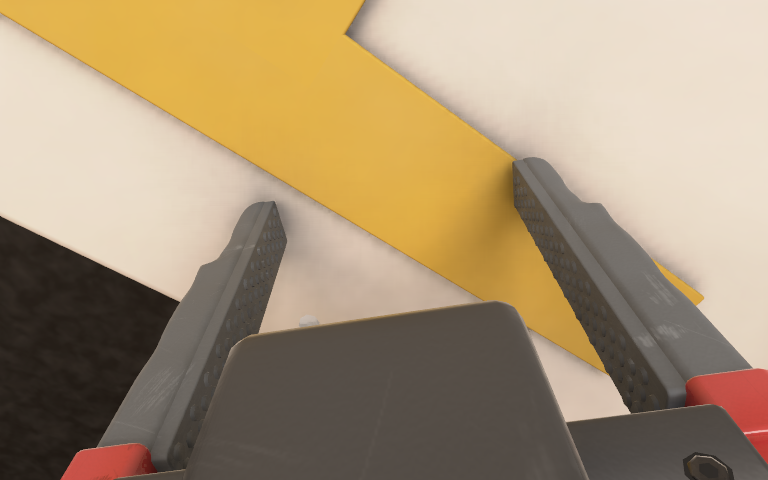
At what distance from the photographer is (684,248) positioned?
18.8cm

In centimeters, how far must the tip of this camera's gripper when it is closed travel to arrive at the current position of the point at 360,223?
1.4

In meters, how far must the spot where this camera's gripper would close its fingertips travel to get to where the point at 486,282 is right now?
0.05

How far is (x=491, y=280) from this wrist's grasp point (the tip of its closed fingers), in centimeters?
4.9

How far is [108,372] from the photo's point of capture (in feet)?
3.73

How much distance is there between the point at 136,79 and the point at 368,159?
73mm

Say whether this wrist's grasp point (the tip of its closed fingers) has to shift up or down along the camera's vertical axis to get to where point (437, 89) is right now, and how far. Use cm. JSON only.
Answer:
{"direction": "up", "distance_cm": 3.5}

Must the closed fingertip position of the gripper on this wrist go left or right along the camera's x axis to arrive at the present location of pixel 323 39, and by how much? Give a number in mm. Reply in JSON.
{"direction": "left", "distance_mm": 22}

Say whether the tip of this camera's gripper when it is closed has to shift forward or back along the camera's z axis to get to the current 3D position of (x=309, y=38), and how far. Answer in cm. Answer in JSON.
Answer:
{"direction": "back", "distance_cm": 2.7}

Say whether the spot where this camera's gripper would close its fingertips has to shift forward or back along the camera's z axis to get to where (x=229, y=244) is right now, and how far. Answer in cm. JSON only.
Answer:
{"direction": "back", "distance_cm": 2.5}

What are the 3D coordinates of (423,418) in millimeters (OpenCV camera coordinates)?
(3, 14, 39)

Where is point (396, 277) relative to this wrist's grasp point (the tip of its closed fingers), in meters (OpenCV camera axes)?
(0.001, 0.028, 0.019)

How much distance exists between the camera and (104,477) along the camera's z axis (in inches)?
2.95

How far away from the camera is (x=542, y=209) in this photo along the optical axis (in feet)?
0.43

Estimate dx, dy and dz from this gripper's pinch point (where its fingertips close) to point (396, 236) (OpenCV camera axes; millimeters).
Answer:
(1, 12, 4)

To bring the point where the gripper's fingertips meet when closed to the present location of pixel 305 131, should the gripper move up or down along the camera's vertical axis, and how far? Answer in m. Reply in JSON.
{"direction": "up", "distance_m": 0.021}

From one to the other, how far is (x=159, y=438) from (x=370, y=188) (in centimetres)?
10.1

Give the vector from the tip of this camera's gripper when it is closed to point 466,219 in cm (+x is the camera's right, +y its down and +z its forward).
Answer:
(2.5, 0.6, 0.3)

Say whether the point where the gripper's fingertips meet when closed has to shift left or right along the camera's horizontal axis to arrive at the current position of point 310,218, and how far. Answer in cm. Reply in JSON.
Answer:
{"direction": "left", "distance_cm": 3.0}

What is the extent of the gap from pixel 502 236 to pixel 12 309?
1.22 meters
